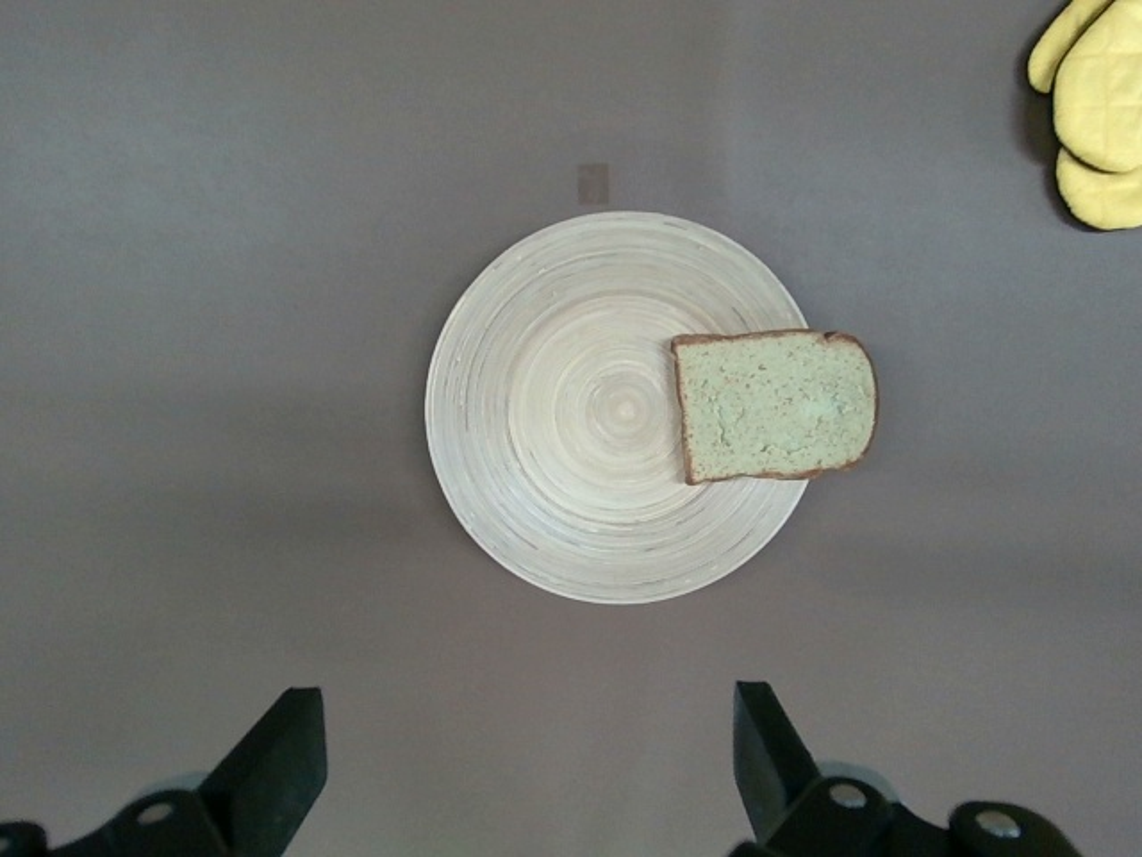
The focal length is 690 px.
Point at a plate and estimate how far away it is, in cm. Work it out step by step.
Location: (552, 411)
Edges: (614, 213), (614, 604)
Size in the image = 604 - 213 = 391 px
Physical size ≈ 29.9 cm
Depth = focal length * physical size / size in the image = 690 * 29.9 / 391 = 52.8 cm
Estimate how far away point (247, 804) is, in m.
0.116
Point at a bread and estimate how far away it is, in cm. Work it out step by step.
Location: (775, 407)
Edges: (681, 412), (877, 398)
Size in the image = sqrt((877 - 681)^2 + (412 - 398)^2) = 196 px
Physical size ≈ 14.0 cm
Depth = focal length * physical size / size in the image = 690 * 14.0 / 196 = 49.3 cm
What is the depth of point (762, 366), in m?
0.506
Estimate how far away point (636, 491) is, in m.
0.562
